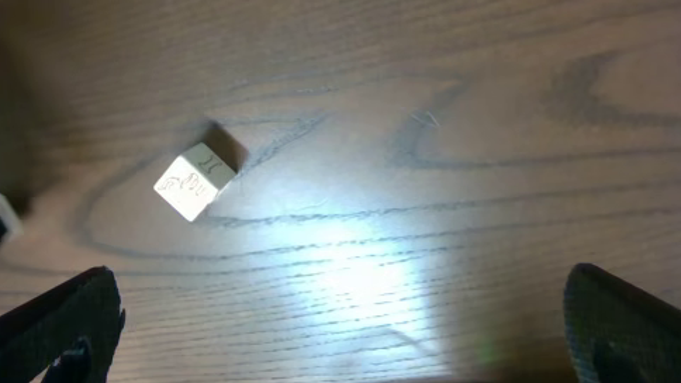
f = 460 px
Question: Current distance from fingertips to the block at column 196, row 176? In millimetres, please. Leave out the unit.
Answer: 184

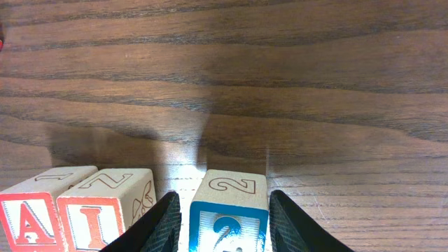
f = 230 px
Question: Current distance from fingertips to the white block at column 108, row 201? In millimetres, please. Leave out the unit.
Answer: 46

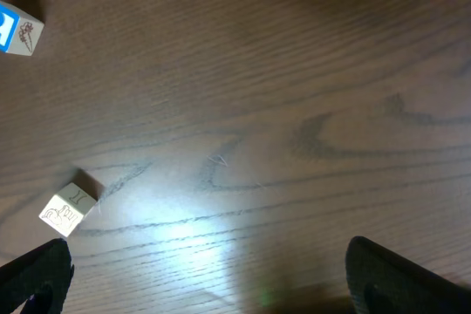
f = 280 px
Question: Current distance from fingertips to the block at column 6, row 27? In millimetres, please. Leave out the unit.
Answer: 223

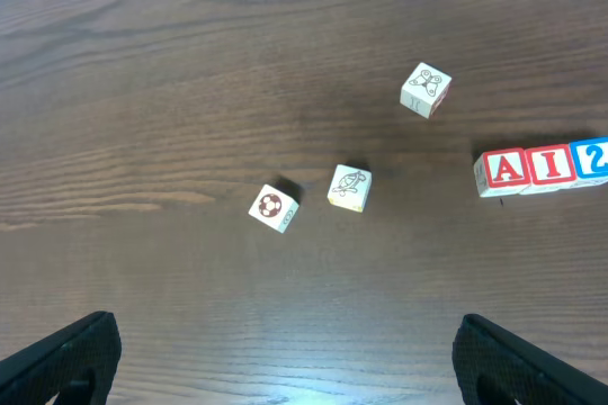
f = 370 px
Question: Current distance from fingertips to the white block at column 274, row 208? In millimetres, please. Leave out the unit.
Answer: 223

